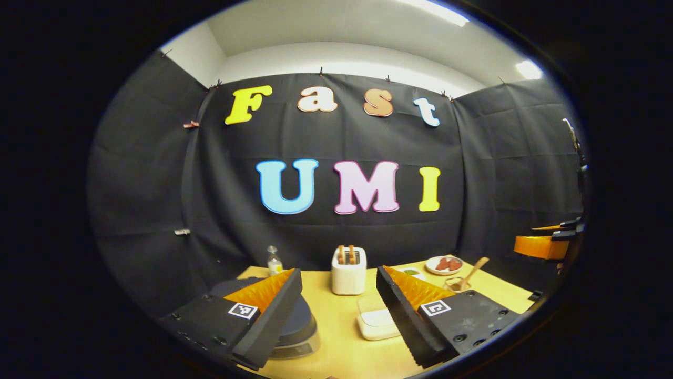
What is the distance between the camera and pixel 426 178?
0.873 meters

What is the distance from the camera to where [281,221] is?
81.8 cm

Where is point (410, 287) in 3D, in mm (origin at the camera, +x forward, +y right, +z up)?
(94, 53, -76)

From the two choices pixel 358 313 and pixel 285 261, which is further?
pixel 285 261

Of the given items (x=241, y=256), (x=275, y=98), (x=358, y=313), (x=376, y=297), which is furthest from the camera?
(x=275, y=98)

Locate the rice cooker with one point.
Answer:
(304, 321)

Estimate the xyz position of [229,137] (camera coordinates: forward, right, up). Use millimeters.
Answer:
(810, -640, 378)

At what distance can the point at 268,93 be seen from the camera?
33.16 inches

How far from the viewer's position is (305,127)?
86.9 cm

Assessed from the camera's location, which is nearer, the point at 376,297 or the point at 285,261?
the point at 376,297

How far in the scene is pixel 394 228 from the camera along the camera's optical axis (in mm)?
845

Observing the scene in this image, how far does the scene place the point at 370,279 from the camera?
0.655 meters

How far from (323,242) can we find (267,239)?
292 millimetres

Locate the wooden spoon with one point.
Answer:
(479, 266)

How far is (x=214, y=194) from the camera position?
0.756 m

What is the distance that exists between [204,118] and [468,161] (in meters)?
1.810

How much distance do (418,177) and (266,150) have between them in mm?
859

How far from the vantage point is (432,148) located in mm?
891

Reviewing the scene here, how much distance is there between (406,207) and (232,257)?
1017mm
